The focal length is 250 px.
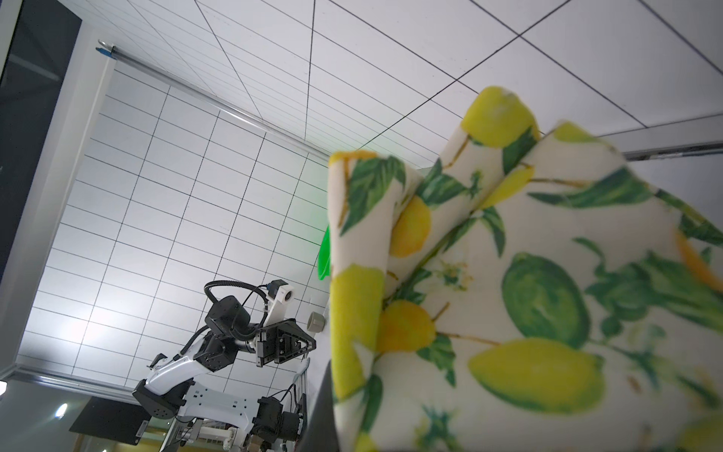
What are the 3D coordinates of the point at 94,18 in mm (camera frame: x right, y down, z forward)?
(-598, -450, 585)

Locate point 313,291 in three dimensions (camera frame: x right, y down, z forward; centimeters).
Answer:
(-15.7, 25.8, 103.0)

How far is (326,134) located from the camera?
717 millimetres

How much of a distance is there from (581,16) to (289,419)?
0.93 m

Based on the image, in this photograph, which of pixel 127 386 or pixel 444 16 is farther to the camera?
pixel 127 386

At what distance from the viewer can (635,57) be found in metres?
0.17

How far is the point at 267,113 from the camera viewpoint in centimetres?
77.4

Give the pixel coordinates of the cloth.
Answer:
(528, 293)

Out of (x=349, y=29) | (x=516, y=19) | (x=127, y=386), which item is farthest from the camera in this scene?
(x=127, y=386)

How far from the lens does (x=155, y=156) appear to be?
86.1 cm

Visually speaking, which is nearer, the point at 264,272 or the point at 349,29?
the point at 349,29

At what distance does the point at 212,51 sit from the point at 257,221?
1.869 feet

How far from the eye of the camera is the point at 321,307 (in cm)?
104.4

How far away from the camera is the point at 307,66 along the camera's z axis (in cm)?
37.5

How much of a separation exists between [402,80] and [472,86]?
0.08 meters

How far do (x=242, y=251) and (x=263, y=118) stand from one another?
0.46m

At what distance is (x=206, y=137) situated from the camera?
0.89m

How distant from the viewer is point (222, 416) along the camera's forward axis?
668 millimetres
